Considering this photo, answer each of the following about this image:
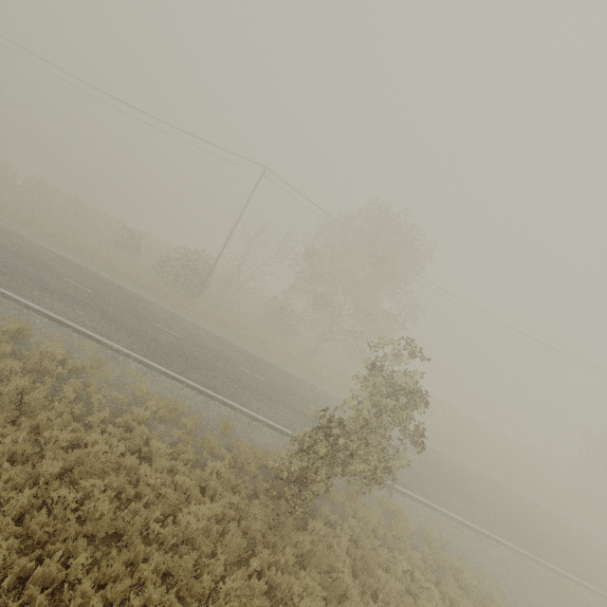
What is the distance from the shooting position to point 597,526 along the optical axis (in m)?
24.3

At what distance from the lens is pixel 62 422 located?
8000 mm

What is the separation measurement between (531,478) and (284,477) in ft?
92.8

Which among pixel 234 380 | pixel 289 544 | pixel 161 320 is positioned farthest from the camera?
pixel 161 320

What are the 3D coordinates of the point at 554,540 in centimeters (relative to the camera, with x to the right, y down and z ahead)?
(1382, 1304, 1672)

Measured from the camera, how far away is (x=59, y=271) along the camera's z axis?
15.9 metres

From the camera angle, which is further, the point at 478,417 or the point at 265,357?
the point at 478,417

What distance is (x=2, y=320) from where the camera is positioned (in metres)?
10.5

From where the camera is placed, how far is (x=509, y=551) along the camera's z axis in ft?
44.7

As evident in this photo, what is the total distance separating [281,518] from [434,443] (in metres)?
18.3

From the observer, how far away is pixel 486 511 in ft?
51.4

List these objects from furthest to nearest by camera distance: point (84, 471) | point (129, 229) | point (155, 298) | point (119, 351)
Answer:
point (129, 229) → point (155, 298) → point (119, 351) → point (84, 471)

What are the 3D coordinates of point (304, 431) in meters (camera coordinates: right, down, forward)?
(0.04, 3.73, 8.87)

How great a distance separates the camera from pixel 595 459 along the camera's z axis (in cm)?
2892

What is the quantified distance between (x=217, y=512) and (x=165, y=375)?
254 inches

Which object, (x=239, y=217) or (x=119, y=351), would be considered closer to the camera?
(x=119, y=351)

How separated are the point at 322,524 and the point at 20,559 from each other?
677 cm

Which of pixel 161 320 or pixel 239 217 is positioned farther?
pixel 239 217

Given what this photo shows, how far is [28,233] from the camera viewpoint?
63.6 feet

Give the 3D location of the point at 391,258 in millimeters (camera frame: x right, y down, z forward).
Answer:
(6391, -3282, 22109)
